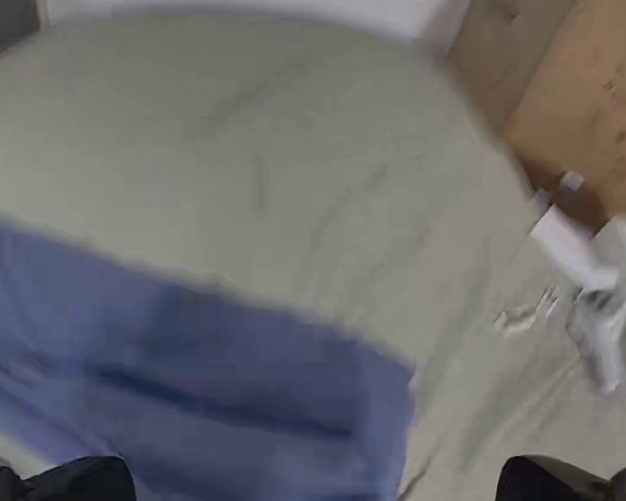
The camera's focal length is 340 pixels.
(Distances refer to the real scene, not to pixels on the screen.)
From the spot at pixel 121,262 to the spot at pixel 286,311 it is 14.5 centimeters.
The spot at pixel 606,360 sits 26.5 centimeters from the camera.
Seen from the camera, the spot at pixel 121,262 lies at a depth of 25.3 centimeters.
